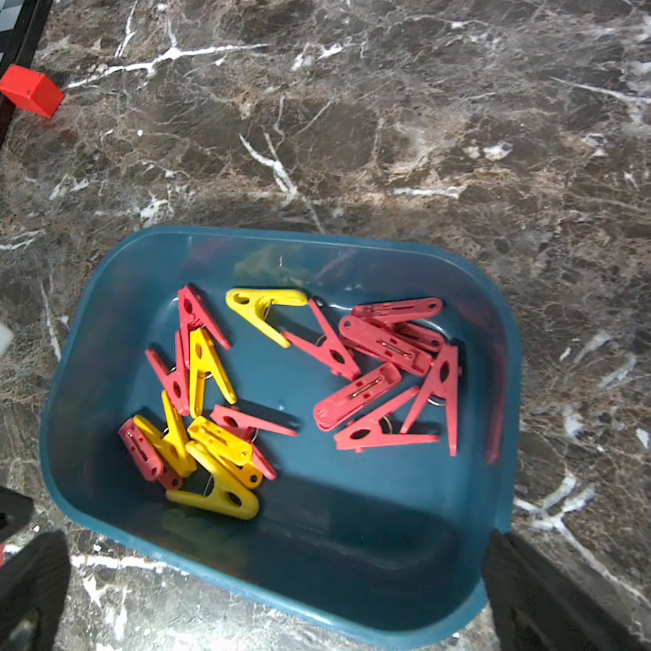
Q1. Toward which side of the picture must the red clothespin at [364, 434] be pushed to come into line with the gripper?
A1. left

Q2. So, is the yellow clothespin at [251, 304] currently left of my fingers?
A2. yes

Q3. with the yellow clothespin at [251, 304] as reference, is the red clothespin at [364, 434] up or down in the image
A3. down

